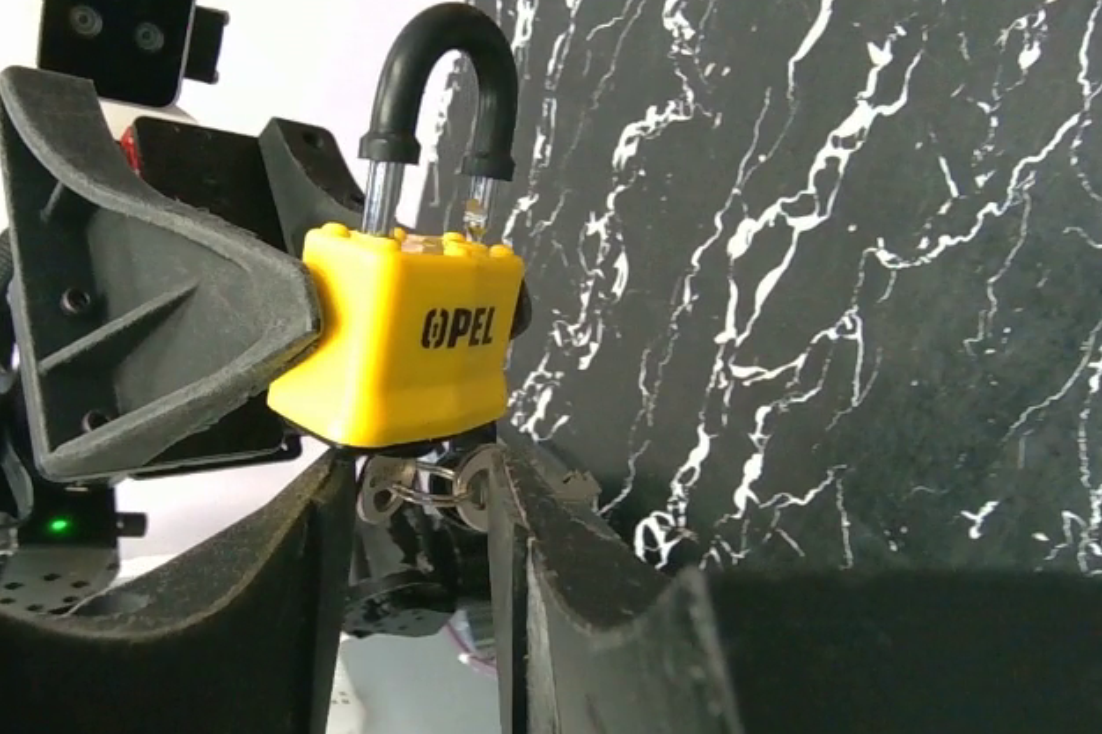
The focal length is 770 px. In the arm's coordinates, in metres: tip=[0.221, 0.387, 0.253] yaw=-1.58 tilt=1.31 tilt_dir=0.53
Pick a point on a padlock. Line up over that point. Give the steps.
Padlock: pixel (398, 381)
Going straight down, the gripper lands at: (1031, 456)
Error right in the image: about 0.017 m (as if seen from straight overhead; perspective puts the point's pixel left of the landing spot)
Error up in the image: about 0.015 m
Image right, in the arm's axes = (cos(yaw), sin(yaw)) = (cos(-1.58), sin(-1.58)) = (-0.009, -1.000)
Image up, in the arm's axes = (-sin(yaw), cos(yaw)) = (1.000, -0.009)
Move = error right * image right + error up * image up = 0.017 * (-0.009, -1.000) + 0.015 * (1.000, -0.009) = (0.015, -0.017) m
Target = tip + move = (0.221, 0.387) + (0.015, -0.017) = (0.236, 0.370) m
Distance to move = sqrt(0.015^2 + (-0.017)^2) = 0.023 m
Lined up before moving (within 0.02 m)? 0.023 >= 0.02, so no
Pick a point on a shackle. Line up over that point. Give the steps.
Shackle: pixel (455, 25)
Going straight down, the gripper lands at: (1031, 456)
Error right in the image: about 0.028 m (as if seen from straight overhead; perspective puts the point's pixel left of the landing spot)
Error up in the image: about 0.074 m
Image right, in the arm's axes = (cos(yaw), sin(yaw)) = (cos(-1.58), sin(-1.58)) = (-0.009, -1.000)
Image up, in the arm's axes = (-sin(yaw), cos(yaw)) = (1.000, -0.009)
Move = error right * image right + error up * image up = 0.028 * (-0.009, -1.000) + 0.074 * (1.000, -0.009) = (0.074, -0.029) m
Target = tip + move = (0.221, 0.387) + (0.074, -0.029) = (0.295, 0.358) m
Distance to move = sqrt(0.074^2 + (-0.029)^2) = 0.079 m
Lined up before moving (within 0.02 m)? 0.079 >= 0.02, so no
